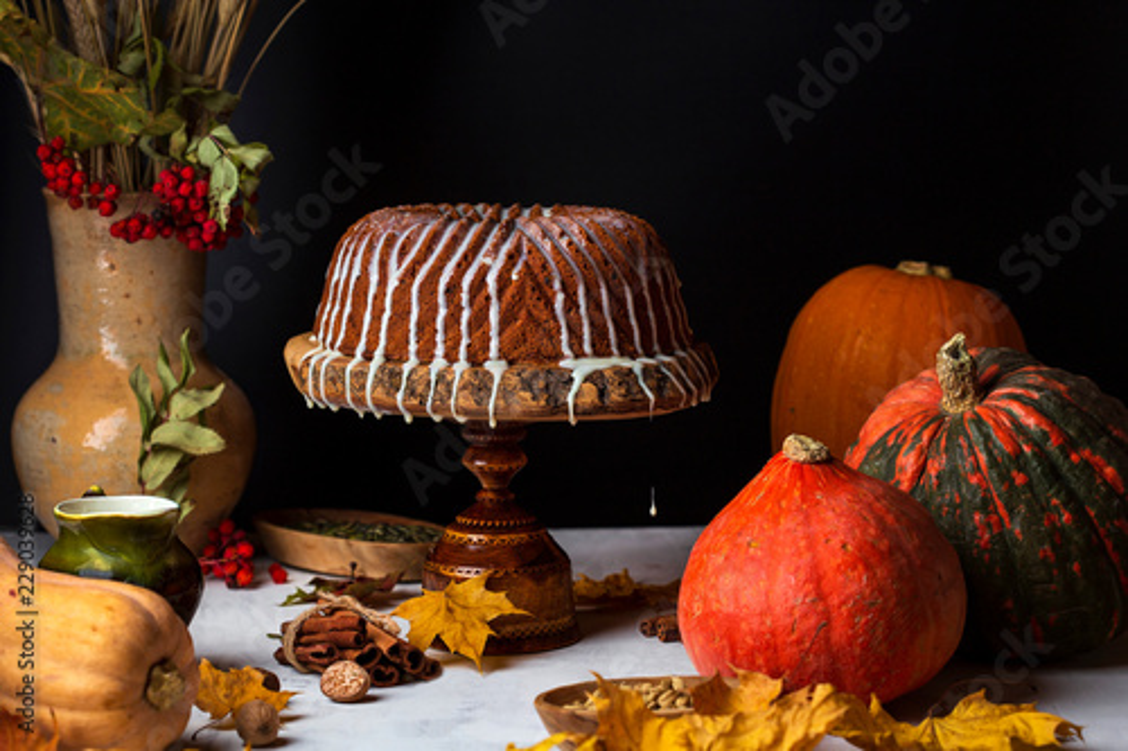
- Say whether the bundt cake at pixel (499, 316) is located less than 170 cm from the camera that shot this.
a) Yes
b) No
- a) Yes
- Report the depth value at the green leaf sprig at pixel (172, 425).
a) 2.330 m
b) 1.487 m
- b) 1.487 m
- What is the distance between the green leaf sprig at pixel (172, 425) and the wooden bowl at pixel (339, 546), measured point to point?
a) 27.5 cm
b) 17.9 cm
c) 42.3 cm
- b) 17.9 cm
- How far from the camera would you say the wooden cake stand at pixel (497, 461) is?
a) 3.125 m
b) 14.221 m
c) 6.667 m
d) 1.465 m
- d) 1.465 m
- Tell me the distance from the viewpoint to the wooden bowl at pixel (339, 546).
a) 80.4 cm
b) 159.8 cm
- b) 159.8 cm
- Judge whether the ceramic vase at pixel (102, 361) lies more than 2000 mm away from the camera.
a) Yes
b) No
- b) No
